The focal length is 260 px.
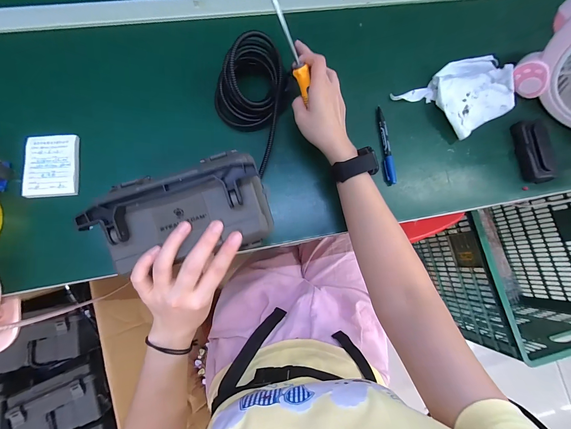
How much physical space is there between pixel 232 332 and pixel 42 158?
1.295 ft

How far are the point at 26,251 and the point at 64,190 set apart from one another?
111mm

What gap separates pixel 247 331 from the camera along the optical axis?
1.538 feet

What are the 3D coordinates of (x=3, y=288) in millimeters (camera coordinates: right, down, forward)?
(-375, 98, 350)

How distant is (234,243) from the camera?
264 millimetres

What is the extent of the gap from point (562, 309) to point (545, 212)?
343 mm

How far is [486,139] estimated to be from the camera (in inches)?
17.42

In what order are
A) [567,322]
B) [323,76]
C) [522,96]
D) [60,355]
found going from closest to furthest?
1. [323,76]
2. [522,96]
3. [60,355]
4. [567,322]

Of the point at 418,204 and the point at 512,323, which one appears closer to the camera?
the point at 418,204

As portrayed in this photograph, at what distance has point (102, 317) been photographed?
494 millimetres

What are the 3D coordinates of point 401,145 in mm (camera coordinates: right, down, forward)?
(191, -114, 432)

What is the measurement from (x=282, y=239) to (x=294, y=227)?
2.7 centimetres

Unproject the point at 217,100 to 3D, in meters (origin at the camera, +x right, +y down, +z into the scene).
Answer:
(-0.107, -0.180, 0.415)

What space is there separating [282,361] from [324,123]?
0.35m

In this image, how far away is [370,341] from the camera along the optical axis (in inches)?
18.89

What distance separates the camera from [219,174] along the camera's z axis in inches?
9.96

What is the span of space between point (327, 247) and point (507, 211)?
94.4cm

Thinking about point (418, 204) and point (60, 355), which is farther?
point (60, 355)

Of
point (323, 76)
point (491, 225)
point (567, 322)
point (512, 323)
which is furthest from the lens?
point (491, 225)

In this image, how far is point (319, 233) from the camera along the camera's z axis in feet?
1.32

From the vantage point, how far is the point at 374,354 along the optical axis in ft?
1.55

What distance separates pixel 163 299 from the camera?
0.27 meters

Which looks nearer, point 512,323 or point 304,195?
point 304,195
